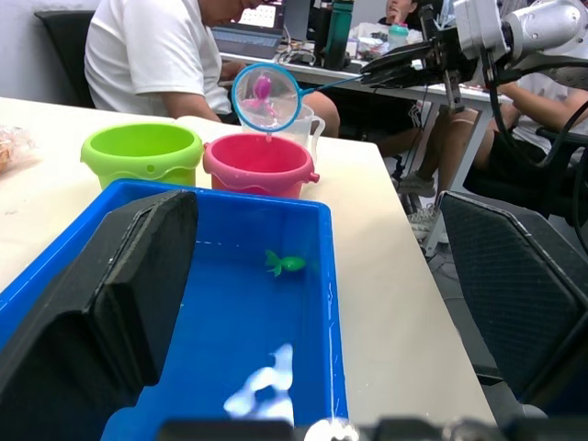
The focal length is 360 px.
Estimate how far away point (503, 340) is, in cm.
7.1
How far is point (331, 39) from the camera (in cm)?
121.5
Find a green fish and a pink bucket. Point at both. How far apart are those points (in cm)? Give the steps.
Green fish: pixel (290, 264), depth ≈ 33.4 cm
Pink bucket: pixel (245, 163), depth ≈ 43.0 cm
Offset in the image plane ≈ 12.1 cm
Depth offset = 43.0 - 33.4 = 9.6 cm
Total distance = √(offset in the image plane² + depth offset²) = √(12.1² + 9.6²) = 15.4 cm
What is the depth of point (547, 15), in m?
0.33
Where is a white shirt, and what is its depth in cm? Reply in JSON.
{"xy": [148, 46], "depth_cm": 83.8}
